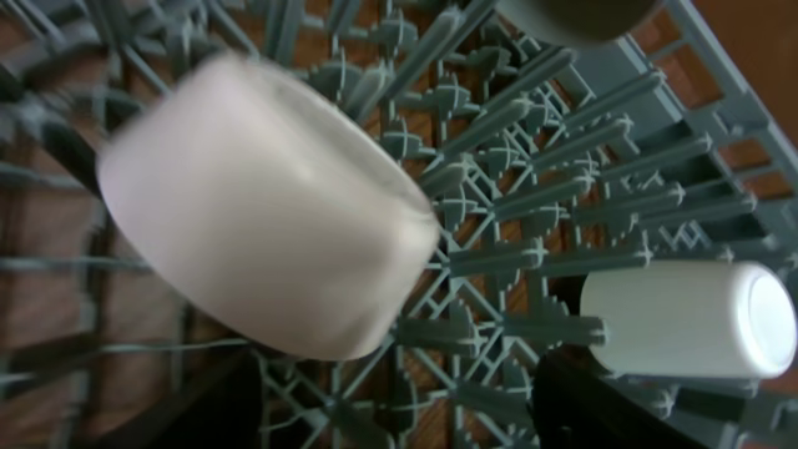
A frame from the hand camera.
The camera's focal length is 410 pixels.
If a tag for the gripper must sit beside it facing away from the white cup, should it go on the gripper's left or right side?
left
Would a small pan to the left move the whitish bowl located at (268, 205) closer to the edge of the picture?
no
